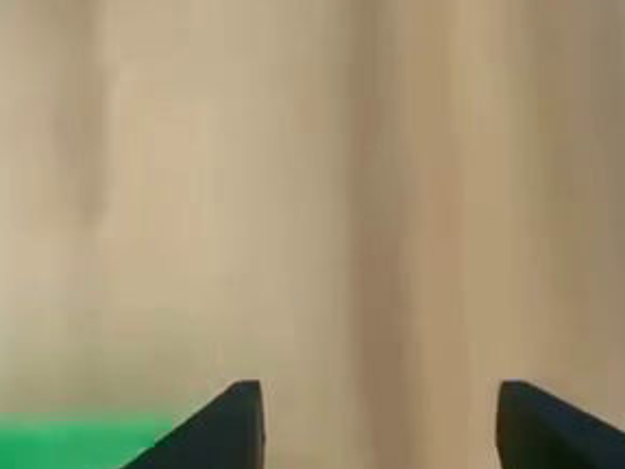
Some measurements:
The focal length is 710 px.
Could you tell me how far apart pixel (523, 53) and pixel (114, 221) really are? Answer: 8.8 inches.
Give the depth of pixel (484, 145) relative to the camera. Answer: 14.2 inches.
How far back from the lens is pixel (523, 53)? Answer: 14.7 inches.
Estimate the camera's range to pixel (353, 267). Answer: 13.3 inches.
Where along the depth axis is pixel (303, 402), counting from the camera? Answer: 12.7 inches.
